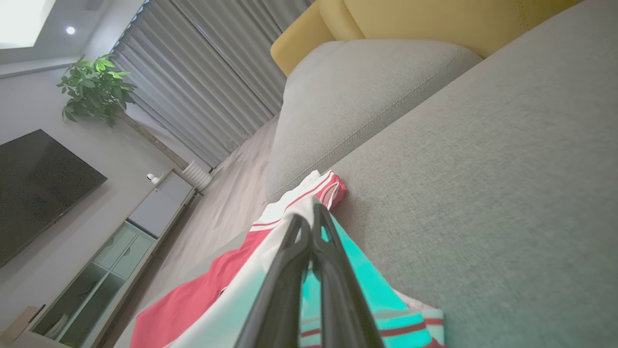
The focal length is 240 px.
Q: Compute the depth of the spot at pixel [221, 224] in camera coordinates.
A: 178 centimeters.
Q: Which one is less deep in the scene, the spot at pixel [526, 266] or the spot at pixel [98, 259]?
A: The spot at pixel [526, 266].
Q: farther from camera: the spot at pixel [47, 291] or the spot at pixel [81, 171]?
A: The spot at pixel [81, 171].
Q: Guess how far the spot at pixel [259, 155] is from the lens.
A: 245 centimeters.
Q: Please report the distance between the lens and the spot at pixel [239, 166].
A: 279 centimeters.
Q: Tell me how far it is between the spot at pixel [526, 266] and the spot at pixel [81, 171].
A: 314 centimeters.
